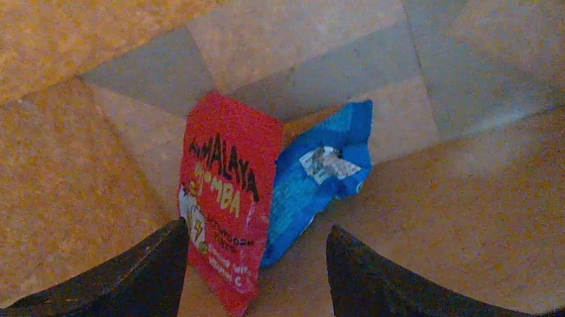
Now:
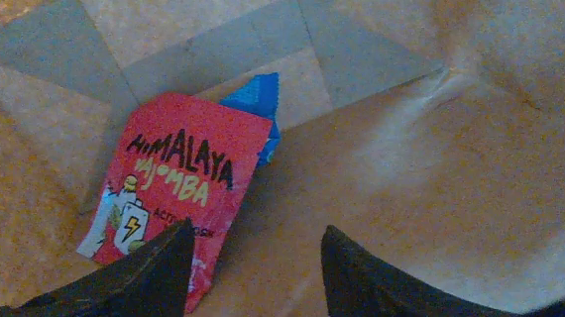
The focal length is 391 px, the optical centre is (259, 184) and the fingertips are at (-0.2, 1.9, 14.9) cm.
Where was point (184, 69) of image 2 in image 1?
[283, 97]
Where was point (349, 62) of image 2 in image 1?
[462, 91]
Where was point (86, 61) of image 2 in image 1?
[190, 88]
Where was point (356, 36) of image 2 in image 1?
[472, 63]
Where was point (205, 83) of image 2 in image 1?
[301, 110]
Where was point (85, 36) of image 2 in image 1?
[191, 64]
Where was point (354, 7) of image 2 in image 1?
[473, 32]
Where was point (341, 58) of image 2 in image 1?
[453, 87]
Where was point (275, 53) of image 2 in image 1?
[379, 82]
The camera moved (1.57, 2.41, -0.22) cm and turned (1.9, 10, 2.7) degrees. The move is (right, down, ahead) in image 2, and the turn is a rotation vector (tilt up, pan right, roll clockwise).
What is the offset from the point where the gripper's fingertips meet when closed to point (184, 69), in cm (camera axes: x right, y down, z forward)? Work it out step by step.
Match in image 1: (283, 97)
Lens distortion: small
Corrected for the turn = (283, 97) rotated by (-1.9, -10, -2.7) degrees = (211, 111)
Shift in y = 111 - 69 = 42 px
Pixels from centre = 111 - 184 = -73 px
Depth = (focal length · move down - pixels from centre · move ahead) / shift = (391 · 2.41 - (-73) · (-0.22)) / 42 = (942.31 - 16.06) / 42 = 926.25 / 42 = 22.1 cm
Right of the camera = (x - centre x) · depth / focal length = (184 - 259) · 22.1 / 391 = -4.2 cm
Down from the camera = (y - centre y) · depth / focal length = (69 - 184) · 22.1 / 391 = -6.5 cm
Offset = (right, down, depth) - fingertips = (-4.2, -6.5, 22.1) - (-0.2, 1.9, 14.9) = (-4.0, -8.4, 7.2) cm
Would closing now pinch that exact spot? no
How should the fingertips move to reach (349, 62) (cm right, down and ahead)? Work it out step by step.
Match in image 1: (462, 91)
Lens distortion: small
Corrected for the turn = (462, 91) rotated by (-1.9, -10, -2.7) degrees = (377, 103)
Shift in y = 103 - 62 = 41 px
Pixels from centre = 103 - 184 = -81 px
Depth = (focal length · move down - pixels from centre · move ahead) / shift = (391 · 2.41 - (-81) · (-0.22)) / 41 = (942.31 - 17.82) / 41 = 924.49 / 41 = 22.5 cm
Right of the camera = (x - centre x) · depth / focal length = (349 - 259) · 22.5 / 391 = 5.2 cm
Down from the camera = (y - centre y) · depth / focal length = (62 - 184) · 22.5 / 391 = -7.0 cm
Offset = (right, down, depth) - fingertips = (5.2, -7.0, 22.5) - (-0.2, 1.9, 14.9) = (5.4, -8.9, 7.6) cm
Would closing now pinch that exact spot? no
